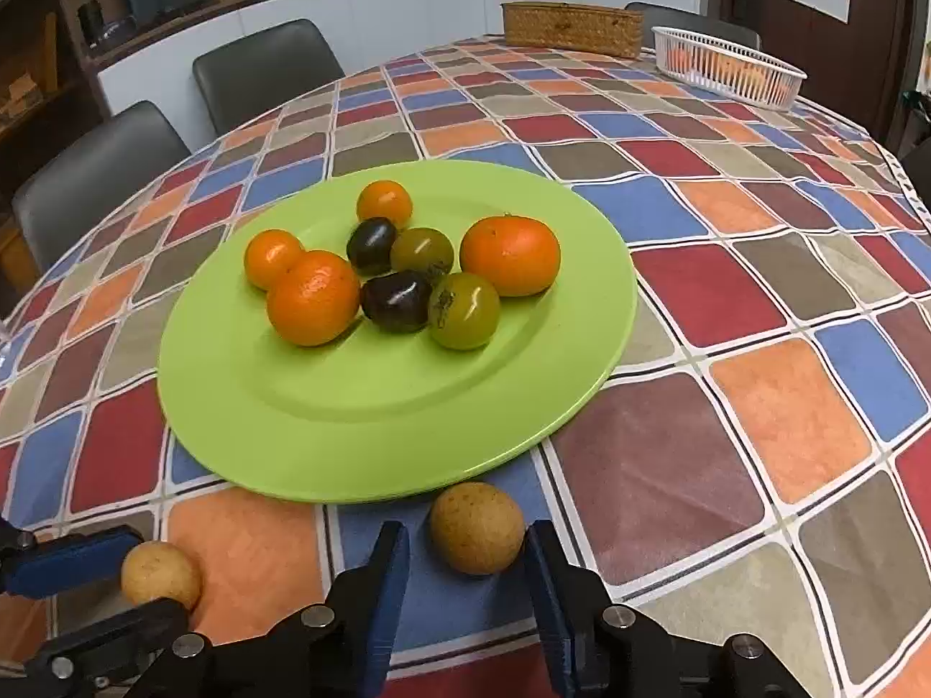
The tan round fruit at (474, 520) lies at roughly 0.12 m from the camera.
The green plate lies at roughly 0.15 m from the camera.
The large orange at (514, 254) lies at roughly 0.16 m from the camera.
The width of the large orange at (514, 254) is 0.04 m.
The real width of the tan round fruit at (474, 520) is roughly 0.03 m.
